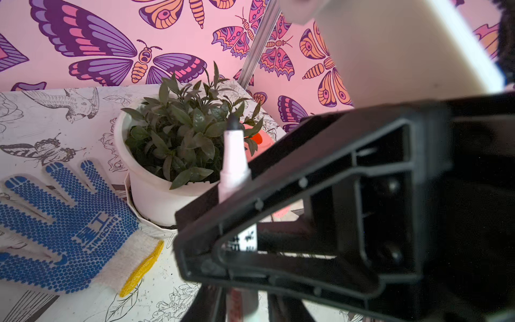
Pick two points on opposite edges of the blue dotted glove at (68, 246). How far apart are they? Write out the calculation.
True span: about 16.2 cm
Edges: (68, 169), (68, 292)
Apparent span = 292 - 169 = 123 px
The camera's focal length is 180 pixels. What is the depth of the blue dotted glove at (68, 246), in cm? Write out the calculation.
Depth = focal length * true span / apparent span = 180 * 16.2 / 123 = 23.7 cm
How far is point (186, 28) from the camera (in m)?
0.47
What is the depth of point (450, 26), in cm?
5.1
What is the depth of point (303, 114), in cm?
65.0
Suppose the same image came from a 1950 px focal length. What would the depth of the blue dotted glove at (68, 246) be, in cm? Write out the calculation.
Depth = focal length * true span / apparent span = 1950 * 16.2 / 123 = 256.8 cm
